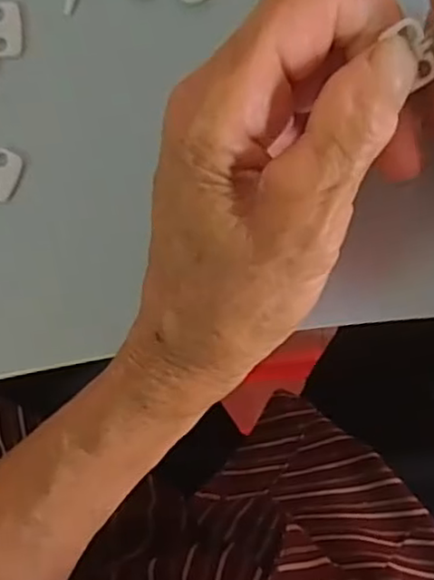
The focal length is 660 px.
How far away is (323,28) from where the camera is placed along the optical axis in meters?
0.19

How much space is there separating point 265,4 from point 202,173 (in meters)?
0.04

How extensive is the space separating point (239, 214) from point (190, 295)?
2.6cm

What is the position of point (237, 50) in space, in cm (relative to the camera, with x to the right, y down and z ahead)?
(0.5, -6.0, 18.3)

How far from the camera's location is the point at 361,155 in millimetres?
181

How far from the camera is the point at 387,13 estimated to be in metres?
0.19

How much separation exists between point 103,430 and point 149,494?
0.18 metres

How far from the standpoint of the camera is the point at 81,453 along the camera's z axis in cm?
21.9

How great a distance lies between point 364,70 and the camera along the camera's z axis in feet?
0.61

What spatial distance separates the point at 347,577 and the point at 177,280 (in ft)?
0.64

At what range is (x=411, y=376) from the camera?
443mm

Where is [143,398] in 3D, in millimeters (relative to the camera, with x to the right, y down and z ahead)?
(-23, 35, 206)

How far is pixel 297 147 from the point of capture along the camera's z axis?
180 mm

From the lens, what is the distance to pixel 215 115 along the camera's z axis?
0.18 metres

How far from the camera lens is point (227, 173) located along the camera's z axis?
184 mm

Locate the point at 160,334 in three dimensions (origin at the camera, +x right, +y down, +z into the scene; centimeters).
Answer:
(-1.7, 1.4, 19.7)

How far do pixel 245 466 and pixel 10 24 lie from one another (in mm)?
260

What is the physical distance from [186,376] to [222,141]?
68 millimetres
